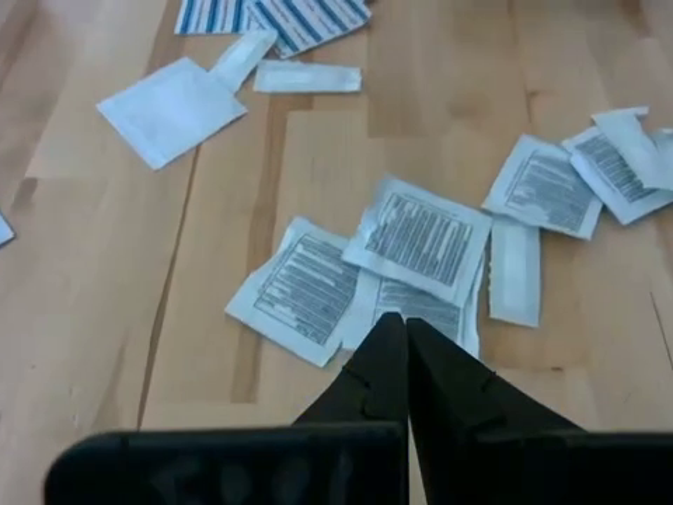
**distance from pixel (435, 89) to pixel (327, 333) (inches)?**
5.9 inches

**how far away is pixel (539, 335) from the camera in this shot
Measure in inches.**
7.1 inches

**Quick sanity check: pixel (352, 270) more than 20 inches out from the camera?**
no

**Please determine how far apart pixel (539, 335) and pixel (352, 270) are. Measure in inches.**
3.2 inches

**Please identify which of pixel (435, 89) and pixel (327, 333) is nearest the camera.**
pixel (327, 333)

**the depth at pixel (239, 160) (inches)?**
9.2 inches

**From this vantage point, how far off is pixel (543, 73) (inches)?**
9.9 inches

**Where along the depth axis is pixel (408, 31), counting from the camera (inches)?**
10.8 inches

